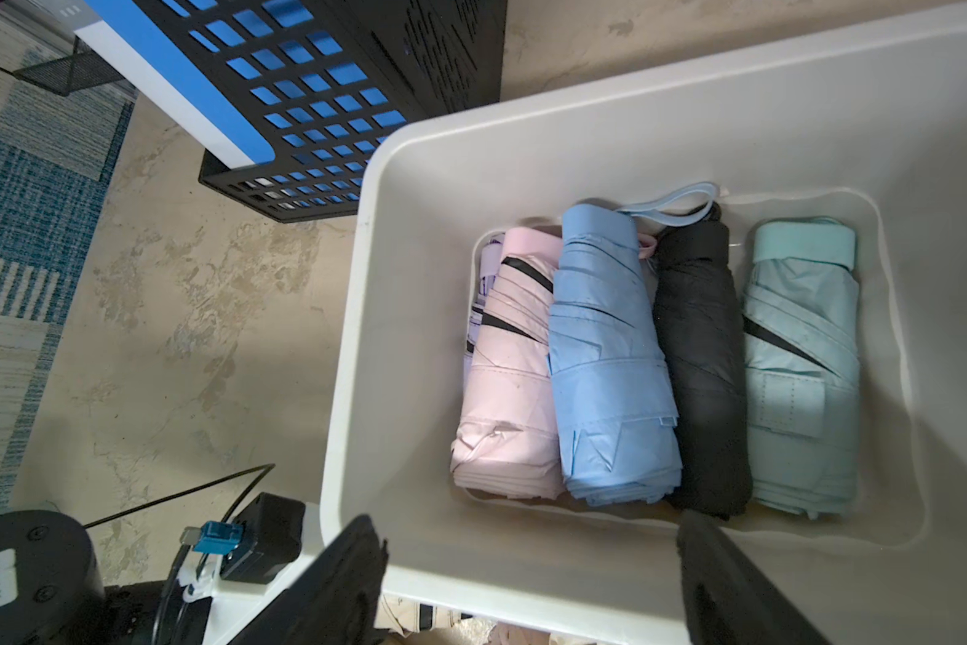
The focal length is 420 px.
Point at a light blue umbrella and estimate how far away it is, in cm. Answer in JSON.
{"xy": [611, 383], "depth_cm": 21.3}
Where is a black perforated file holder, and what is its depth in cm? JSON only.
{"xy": [345, 39], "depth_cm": 22.4}
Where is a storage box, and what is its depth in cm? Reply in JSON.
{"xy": [919, 127], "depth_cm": 19.2}
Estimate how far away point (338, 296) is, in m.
0.414
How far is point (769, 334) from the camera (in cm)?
24.5
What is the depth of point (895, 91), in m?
0.180
